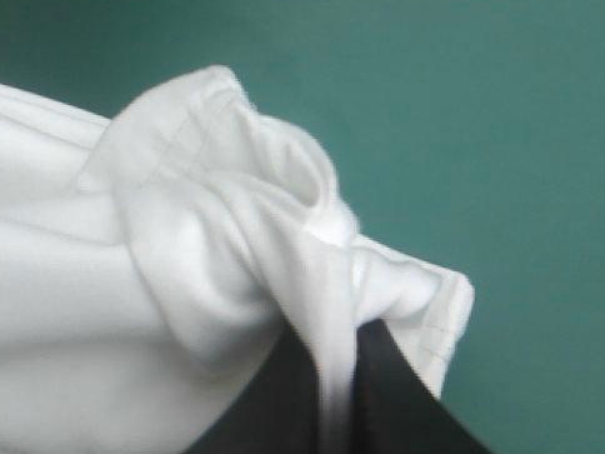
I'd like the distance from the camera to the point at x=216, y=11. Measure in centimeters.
18.9 cm

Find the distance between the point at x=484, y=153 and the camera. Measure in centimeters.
18.6 cm

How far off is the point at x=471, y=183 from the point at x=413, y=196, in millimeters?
19 mm

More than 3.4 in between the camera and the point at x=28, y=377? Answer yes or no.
yes

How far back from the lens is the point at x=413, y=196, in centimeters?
18.4 cm

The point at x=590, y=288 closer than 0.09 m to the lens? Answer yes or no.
no

